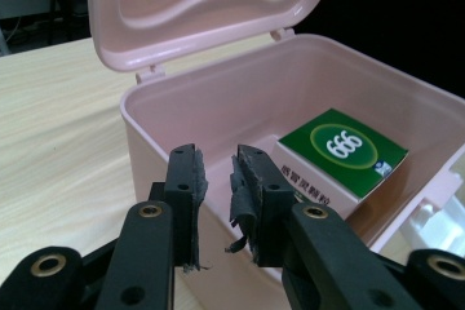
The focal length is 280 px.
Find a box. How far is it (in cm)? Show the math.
Pixel: (336, 158)
Endpoints: (305, 124), (370, 193)
Size in the image = sqrt((370 - 305)**2 + (193 - 124)**2) = 95 px
Real size ~ 7.7 cm
Distance from the camera = focal length * real size / size in the image = 280 * 7.7 / 95 = 22.7 cm
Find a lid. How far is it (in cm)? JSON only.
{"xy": [147, 31], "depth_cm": 18.3}
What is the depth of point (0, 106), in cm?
35.6
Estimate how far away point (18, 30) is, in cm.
170.1
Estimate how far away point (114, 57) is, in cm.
18.2
